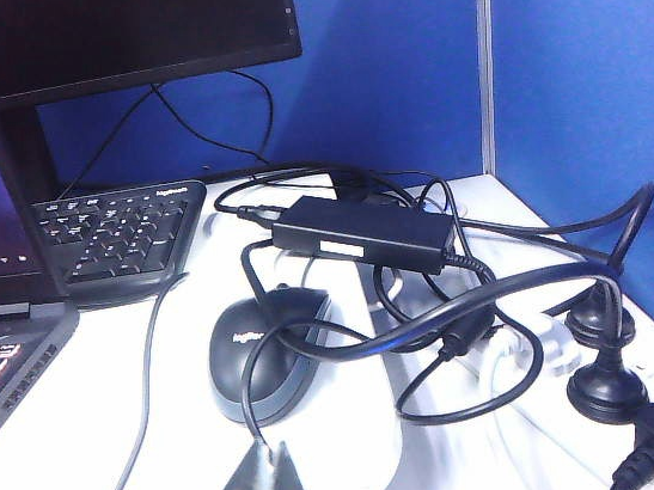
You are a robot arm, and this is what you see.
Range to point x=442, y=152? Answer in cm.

I'd say 65.6 centimetres.

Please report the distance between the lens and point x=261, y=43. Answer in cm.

44.8 centimetres from the camera.

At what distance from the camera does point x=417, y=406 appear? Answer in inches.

It's roughly 13.6 inches from the lens.

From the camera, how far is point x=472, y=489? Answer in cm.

I'd estimate 28.6 centimetres.

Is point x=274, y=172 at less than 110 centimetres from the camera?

yes

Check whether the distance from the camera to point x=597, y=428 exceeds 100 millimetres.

yes

